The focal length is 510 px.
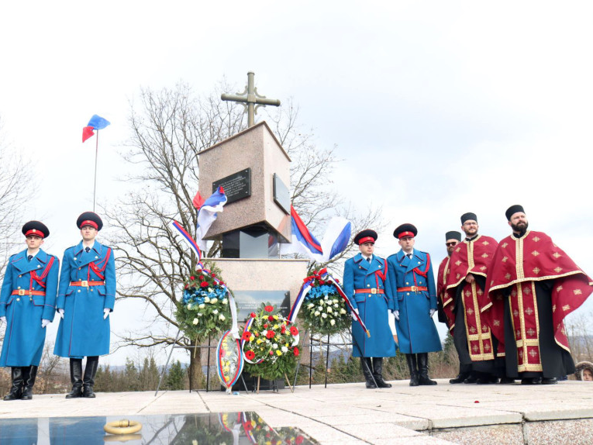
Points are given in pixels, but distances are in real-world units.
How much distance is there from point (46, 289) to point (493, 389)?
505 cm

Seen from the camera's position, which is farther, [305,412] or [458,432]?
[305,412]

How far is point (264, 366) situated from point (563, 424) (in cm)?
366

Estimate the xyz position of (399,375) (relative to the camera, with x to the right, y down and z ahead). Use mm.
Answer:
(3046, 4529, 15160)

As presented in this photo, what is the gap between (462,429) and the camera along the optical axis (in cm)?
262

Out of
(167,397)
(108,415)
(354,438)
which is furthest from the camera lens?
(167,397)

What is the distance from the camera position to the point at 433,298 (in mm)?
7070

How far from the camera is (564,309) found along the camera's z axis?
18.9ft

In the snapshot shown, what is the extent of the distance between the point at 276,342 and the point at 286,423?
3250 millimetres

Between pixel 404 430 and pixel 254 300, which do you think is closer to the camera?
pixel 404 430

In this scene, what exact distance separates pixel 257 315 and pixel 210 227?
222cm

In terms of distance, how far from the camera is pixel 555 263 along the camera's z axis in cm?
597

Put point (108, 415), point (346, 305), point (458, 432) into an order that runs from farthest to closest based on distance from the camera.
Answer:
point (346, 305) → point (108, 415) → point (458, 432)

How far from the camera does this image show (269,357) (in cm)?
590

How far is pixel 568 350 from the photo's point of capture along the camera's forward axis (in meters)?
5.85

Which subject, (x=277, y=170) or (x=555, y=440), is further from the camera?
(x=277, y=170)

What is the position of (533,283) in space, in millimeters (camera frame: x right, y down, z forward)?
(2813, 723, 6108)

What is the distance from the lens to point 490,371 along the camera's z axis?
21.4ft

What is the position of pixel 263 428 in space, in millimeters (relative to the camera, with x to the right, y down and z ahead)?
(-160, 1011, 2507)

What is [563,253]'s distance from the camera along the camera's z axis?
19.8ft

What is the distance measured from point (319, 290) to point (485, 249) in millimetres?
2283

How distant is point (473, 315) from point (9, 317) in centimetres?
570

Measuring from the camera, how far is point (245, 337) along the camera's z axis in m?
5.92
